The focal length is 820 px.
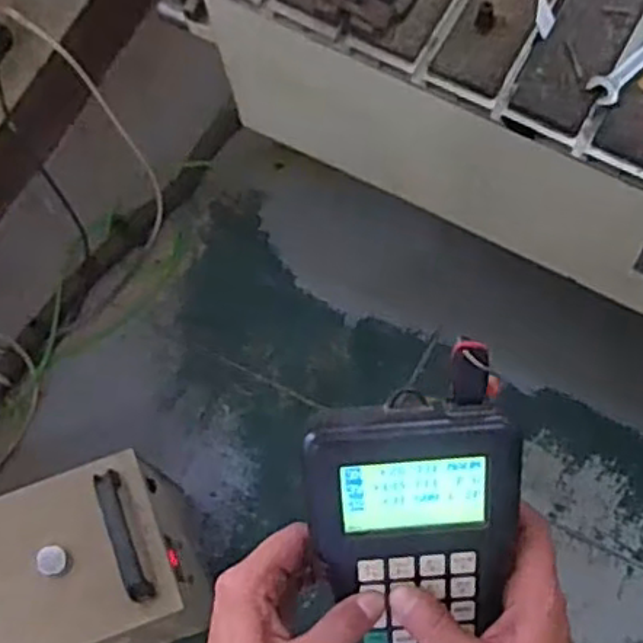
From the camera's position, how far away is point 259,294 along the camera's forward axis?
5.755 ft

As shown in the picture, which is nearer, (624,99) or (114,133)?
(624,99)

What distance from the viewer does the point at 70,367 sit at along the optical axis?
1713mm

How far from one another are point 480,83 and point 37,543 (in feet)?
2.894

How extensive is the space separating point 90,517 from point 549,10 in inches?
35.76

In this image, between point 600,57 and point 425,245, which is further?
point 425,245

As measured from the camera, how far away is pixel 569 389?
5.343ft

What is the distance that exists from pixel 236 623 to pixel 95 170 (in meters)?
1.523

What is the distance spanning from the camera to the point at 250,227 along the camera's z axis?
1.778m

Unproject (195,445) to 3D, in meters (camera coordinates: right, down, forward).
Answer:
(-0.245, 0.252, 1.626)

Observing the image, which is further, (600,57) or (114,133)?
(114,133)

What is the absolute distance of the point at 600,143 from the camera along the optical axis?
3.047 ft

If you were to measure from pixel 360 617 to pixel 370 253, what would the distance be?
137.8cm

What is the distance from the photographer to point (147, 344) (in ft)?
5.664

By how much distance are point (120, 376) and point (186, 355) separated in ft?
0.458

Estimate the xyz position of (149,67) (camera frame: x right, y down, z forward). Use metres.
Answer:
(-0.336, -0.489, 1.806)

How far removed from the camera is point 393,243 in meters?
1.731

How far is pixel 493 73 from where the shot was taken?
3.172 ft

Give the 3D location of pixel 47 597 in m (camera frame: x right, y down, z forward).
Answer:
(-0.410, 0.417, 1.215)

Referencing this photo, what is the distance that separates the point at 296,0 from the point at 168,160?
2.665ft

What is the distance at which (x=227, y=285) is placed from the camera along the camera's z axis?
5.783 feet
